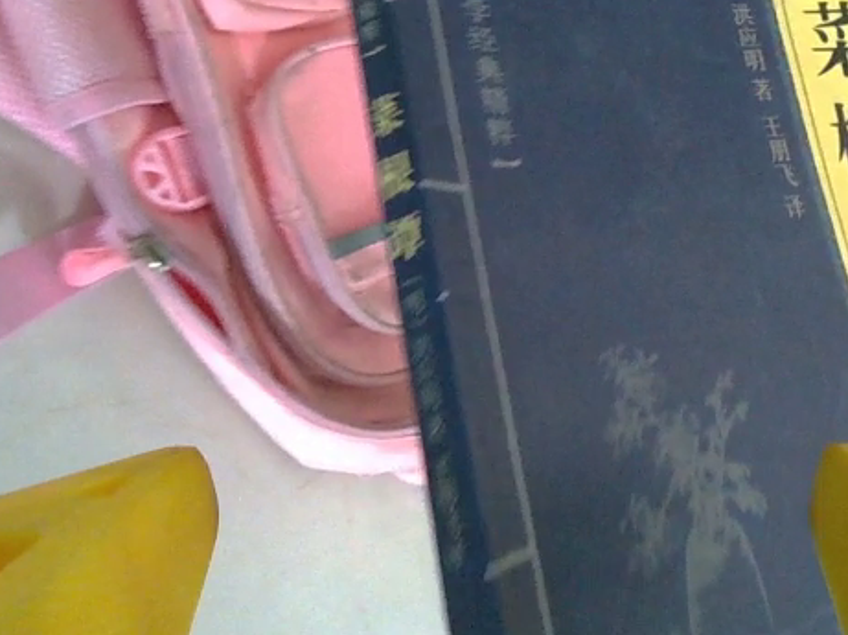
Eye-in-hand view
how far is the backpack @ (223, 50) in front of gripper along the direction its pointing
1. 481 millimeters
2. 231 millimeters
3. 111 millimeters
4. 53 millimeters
2
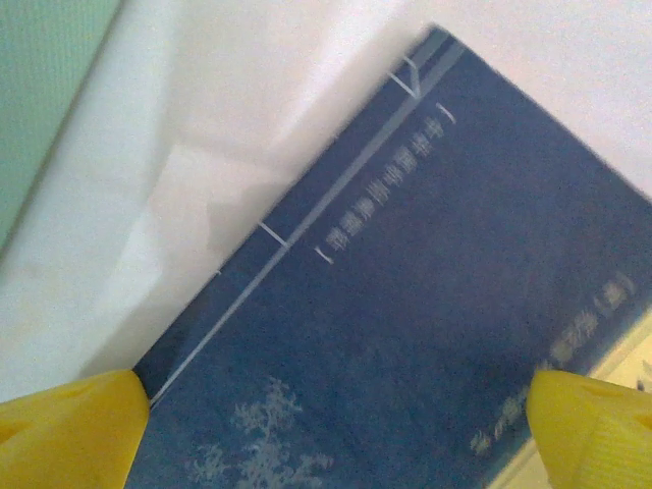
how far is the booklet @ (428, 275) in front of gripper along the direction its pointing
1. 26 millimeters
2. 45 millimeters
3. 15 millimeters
3
